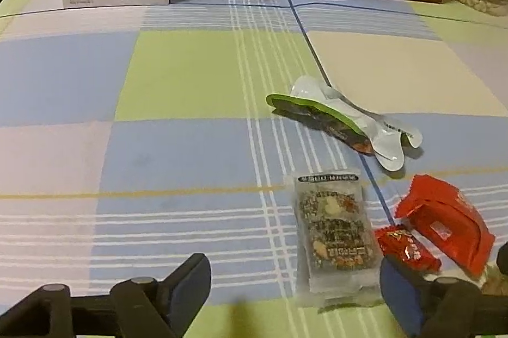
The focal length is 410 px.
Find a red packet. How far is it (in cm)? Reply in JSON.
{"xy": [436, 207], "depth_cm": 22.2}
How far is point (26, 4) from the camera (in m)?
0.40
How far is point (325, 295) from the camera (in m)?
0.19
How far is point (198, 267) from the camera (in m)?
0.12
